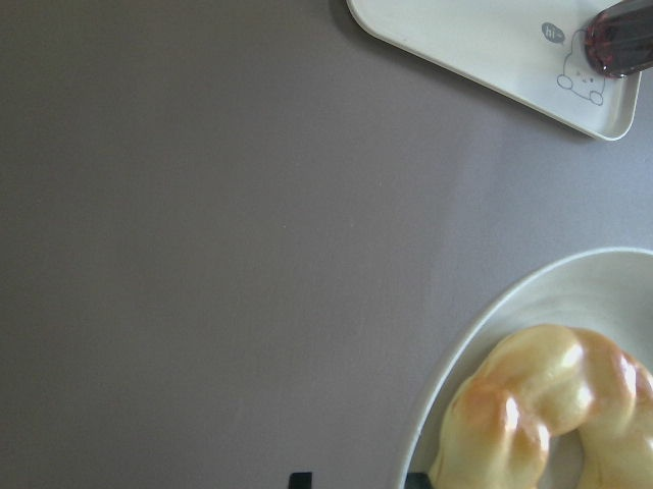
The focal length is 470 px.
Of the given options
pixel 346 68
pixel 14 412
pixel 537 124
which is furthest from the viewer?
pixel 537 124

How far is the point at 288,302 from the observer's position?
0.335 meters

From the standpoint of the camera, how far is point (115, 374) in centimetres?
29.5

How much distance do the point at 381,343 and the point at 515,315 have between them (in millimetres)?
191

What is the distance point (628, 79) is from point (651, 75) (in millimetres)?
45

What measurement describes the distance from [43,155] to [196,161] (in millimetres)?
89

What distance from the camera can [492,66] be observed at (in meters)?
0.398

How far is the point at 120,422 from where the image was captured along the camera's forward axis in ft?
0.969

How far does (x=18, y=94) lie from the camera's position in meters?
0.278

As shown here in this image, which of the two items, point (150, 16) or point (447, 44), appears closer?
point (150, 16)

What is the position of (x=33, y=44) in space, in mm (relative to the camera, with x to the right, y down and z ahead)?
(-175, -121, 280)

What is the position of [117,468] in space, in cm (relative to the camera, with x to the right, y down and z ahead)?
(-13.0, 13.7, 29.4)

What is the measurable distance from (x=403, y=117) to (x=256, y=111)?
4.57 inches

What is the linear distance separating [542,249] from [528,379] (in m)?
0.276

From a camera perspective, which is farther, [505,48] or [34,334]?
[505,48]

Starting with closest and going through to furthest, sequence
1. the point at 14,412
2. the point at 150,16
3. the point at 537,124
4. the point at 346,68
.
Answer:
the point at 14,412
the point at 150,16
the point at 346,68
the point at 537,124

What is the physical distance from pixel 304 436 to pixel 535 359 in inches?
8.30

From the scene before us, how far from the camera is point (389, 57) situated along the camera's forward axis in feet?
1.198

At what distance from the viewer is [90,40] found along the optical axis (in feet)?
0.956

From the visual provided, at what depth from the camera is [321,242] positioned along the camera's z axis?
0.344 meters

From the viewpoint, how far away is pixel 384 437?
1.184 feet

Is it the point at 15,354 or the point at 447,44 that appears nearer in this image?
the point at 15,354

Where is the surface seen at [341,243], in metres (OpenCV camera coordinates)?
(0.011, -0.002, 0.350)
